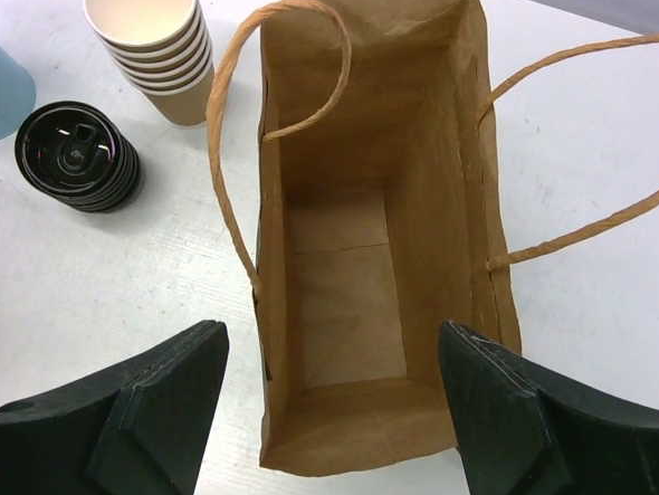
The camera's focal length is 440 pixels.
Judging from the image, how far is point (x=576, y=355) from the empty paper bag @ (x=451, y=175) in cm? Number only. 29.9
Is point (x=547, y=197) further away from the camera than the empty paper bag @ (x=451, y=175)? (Y/N) Y
does point (x=185, y=27) sit further than 15 cm away from the lens
(Y/N) Y
